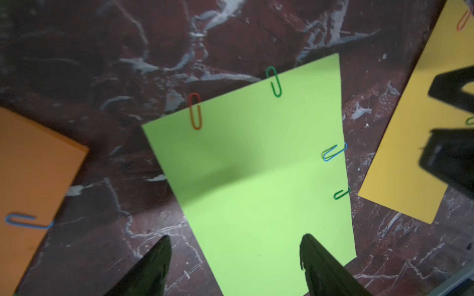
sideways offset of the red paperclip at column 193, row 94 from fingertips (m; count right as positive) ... -0.03
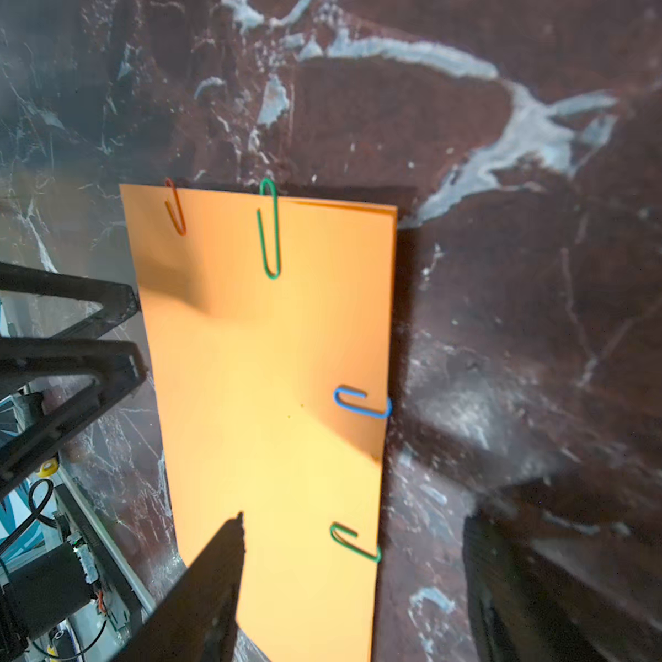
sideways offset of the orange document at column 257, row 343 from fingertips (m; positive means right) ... -0.03
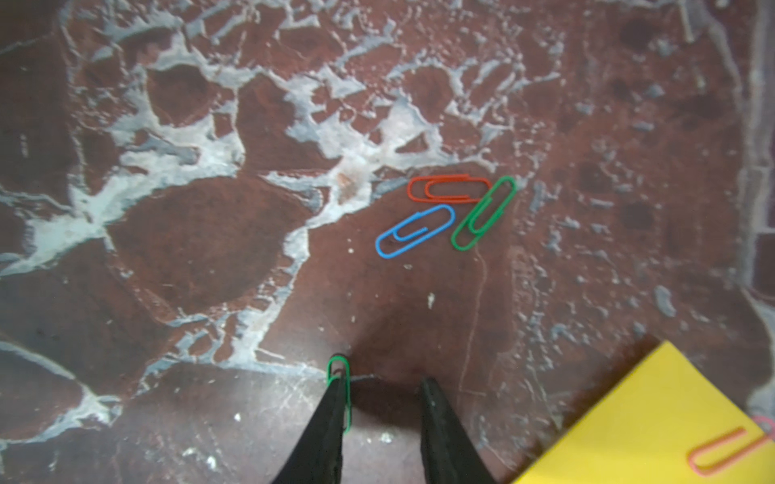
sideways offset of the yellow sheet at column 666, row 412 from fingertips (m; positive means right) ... 0.09
